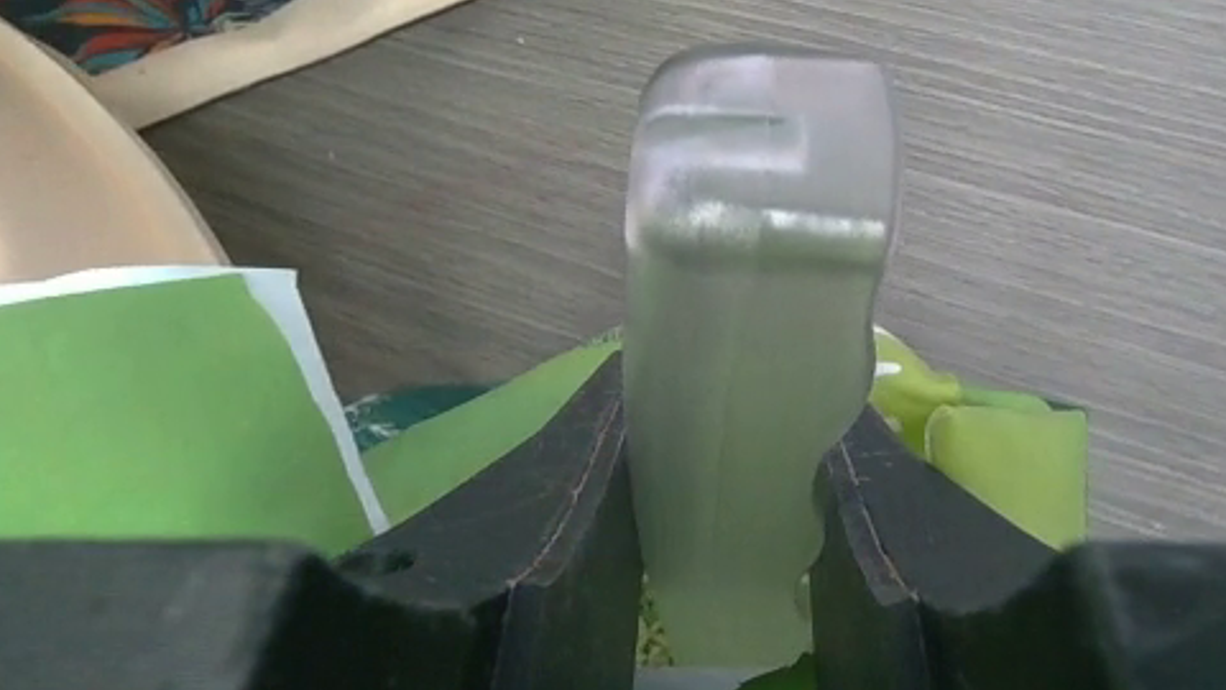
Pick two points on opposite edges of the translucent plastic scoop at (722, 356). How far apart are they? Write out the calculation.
Physical size ≈ 2.2 cm
Edges: (624, 355), (871, 360)
Size in pixels = √((871 − 624)² + (360 − 355)²) = 247 px
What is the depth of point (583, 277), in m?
0.359
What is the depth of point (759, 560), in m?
0.108
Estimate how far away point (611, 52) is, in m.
0.391
